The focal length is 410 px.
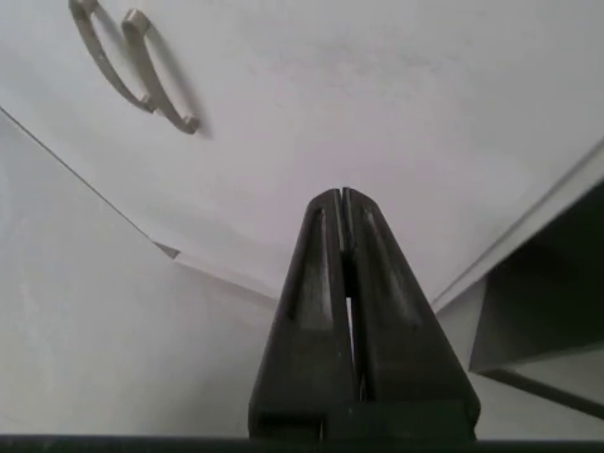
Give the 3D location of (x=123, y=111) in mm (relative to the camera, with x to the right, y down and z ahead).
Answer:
(-160, -104, 373)

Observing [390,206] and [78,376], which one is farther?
[78,376]

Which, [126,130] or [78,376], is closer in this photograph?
[126,130]

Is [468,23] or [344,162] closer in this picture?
[468,23]

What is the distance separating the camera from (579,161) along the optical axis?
0.229m

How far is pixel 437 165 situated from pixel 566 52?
0.114 metres

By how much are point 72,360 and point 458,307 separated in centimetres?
92.7

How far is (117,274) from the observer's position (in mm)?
1056

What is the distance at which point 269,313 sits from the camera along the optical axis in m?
0.988

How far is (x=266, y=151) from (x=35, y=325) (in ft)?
3.251

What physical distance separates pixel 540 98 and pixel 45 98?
0.430 metres

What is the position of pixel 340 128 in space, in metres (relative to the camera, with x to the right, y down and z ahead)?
(0.026, -0.067, 0.285)

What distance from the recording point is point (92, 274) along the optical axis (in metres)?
1.063

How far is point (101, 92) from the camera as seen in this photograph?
35.6 cm

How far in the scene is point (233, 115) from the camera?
31.6 centimetres

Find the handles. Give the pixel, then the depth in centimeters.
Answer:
[139, 63], 26.8 centimeters

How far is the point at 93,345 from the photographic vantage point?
39.86 inches

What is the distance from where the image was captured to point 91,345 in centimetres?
101.3
